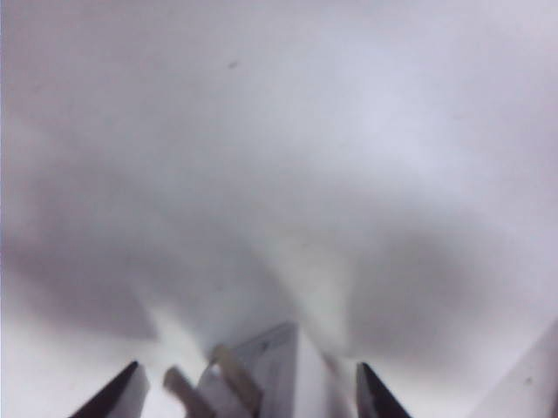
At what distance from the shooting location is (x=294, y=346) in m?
0.10

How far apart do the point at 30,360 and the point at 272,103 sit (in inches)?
4.47

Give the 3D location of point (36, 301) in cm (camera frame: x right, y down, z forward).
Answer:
(-7.5, 2.7, 11.8)

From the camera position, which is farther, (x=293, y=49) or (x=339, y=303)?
(x=339, y=303)

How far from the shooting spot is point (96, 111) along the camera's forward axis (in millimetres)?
97

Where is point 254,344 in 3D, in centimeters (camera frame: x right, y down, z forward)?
(-0.9, 3.8, 11.3)

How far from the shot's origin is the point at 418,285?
10.5cm

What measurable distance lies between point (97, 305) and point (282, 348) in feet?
0.19

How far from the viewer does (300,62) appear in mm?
89

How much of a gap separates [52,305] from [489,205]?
0.408 feet

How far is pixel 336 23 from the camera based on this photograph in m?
0.09

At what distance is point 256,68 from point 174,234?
4.8 cm

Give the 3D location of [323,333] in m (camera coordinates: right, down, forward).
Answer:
(0.011, 0.035, 0.113)

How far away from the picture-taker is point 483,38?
0.277 ft

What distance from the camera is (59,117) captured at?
98 millimetres

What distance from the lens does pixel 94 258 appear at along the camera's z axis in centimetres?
11.1

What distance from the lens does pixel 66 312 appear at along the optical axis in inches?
4.68

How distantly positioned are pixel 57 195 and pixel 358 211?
0.260ft

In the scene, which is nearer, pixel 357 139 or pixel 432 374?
pixel 357 139

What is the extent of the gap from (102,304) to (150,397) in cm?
3.6
